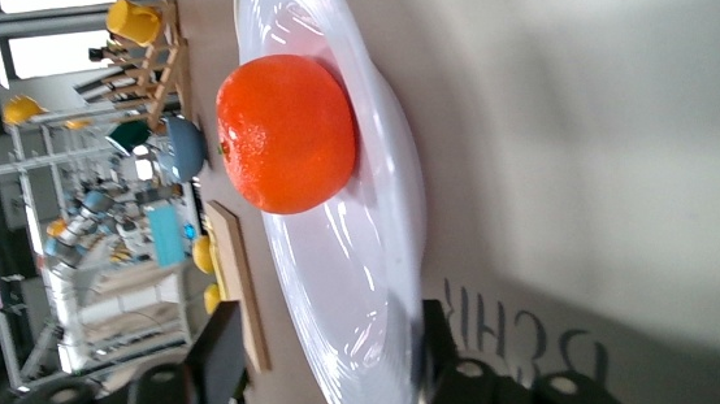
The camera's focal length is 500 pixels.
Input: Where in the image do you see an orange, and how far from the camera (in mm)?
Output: [287, 135], 210 mm
